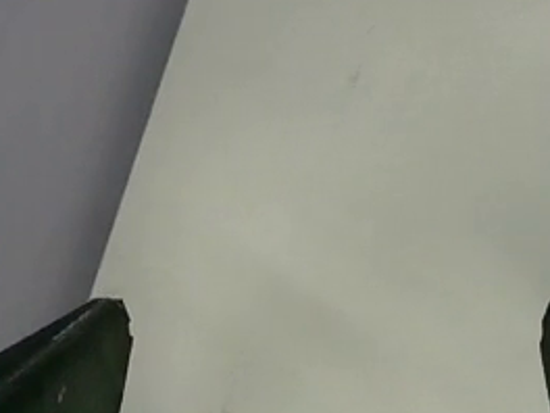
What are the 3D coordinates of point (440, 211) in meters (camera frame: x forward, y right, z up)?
(0.491, 0.100, -0.003)

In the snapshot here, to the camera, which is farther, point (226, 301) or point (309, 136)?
point (226, 301)

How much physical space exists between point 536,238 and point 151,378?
0.41m

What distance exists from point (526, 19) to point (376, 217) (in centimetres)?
15.7

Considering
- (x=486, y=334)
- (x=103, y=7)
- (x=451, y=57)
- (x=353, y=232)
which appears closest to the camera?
(x=486, y=334)

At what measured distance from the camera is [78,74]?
807mm

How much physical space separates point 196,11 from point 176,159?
0.14 meters

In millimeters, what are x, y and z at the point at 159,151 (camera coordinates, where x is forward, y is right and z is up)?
(791, -109, 53)

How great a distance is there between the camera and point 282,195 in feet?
2.04

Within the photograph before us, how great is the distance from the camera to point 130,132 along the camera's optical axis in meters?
0.86

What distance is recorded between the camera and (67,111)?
0.81 m

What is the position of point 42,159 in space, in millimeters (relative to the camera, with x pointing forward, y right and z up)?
(818, -225, 46)

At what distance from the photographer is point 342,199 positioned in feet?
1.86

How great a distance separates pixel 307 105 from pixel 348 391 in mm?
216

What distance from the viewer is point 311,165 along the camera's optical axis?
0.60m

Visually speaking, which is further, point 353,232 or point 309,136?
point 309,136

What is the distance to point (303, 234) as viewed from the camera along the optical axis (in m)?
0.59

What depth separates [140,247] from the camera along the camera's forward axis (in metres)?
0.79

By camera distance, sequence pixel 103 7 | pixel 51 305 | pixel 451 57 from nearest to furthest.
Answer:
pixel 451 57 → pixel 103 7 → pixel 51 305

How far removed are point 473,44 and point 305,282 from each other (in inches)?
7.97

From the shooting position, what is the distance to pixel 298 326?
1.896ft

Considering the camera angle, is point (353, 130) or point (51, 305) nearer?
point (353, 130)

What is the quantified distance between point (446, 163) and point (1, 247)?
0.50m
